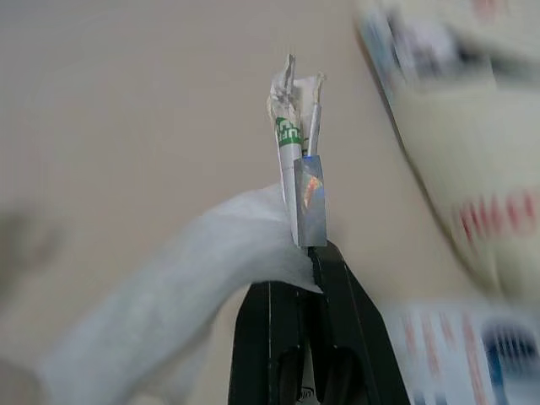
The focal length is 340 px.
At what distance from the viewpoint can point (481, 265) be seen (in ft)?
1.074

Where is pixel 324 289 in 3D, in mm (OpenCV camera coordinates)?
(12, 20, 73)

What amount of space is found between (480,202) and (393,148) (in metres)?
0.140

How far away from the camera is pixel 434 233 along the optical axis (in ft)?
1.204

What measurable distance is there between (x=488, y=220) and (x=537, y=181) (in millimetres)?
51

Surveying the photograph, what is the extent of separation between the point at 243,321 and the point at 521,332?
31.1 cm

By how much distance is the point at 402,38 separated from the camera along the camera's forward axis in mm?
422

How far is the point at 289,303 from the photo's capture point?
7.1 centimetres

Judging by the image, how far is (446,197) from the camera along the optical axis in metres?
0.363

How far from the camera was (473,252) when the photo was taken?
0.331 m

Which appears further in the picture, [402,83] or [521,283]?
[402,83]

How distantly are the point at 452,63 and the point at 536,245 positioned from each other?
0.210m

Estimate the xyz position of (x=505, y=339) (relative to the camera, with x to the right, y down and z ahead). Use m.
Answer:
(0.197, 0.118, 0.284)

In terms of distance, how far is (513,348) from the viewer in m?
0.281

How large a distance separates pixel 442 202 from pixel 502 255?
0.081 m

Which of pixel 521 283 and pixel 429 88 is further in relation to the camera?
pixel 429 88

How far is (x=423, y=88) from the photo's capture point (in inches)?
15.35

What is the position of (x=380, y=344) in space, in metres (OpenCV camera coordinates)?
(0.022, 0.029, 0.067)

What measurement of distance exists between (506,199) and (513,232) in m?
0.029

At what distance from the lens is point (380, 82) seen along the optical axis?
0.469 m
